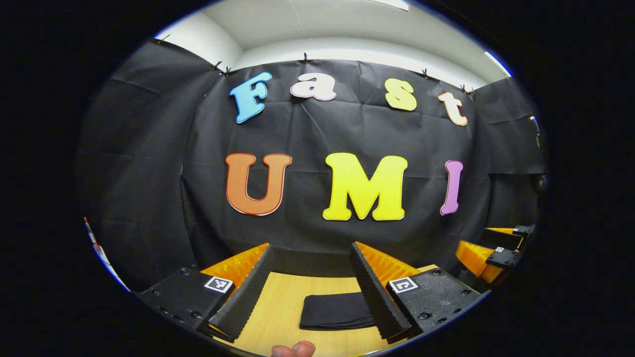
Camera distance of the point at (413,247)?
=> 56 cm
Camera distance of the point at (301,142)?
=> 65 cm
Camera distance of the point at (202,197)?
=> 60 cm
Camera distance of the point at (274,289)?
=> 47 cm
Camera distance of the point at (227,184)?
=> 64 cm
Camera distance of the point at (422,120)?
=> 61 cm
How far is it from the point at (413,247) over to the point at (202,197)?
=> 100 cm
